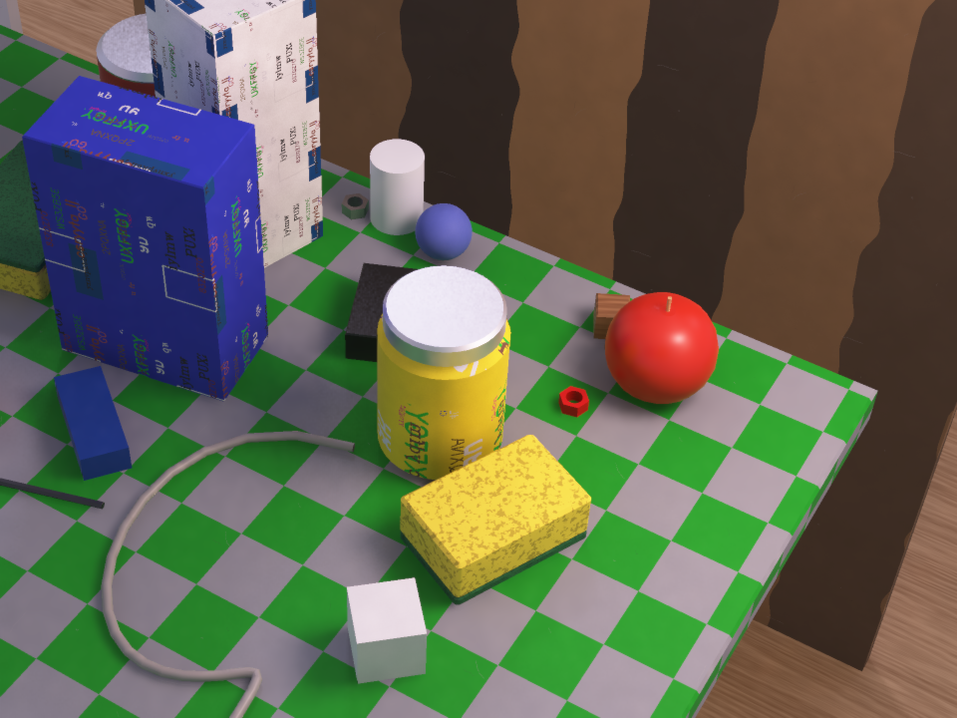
width of the jar? In cm, please. Tell me briefly.
Answer:
7 centimetres
I need the width of the block at (x=93, y=423). In cm, please. Tell me briefly.
Answer:
Just about 3 centimetres.
What's the physical length of the jar? In cm, please. Answer in a sentence.
Answer:
I make the jar about 12 centimetres.
Compare the depth of the jar and the ball. Which is farther? Tell me briefly.
Answer:
Farther: the ball
Estimate how far from the lens the block at (x=93, y=423) is. In cm, please. Tell me briefly.
Answer:
About 99 centimetres from the camera.
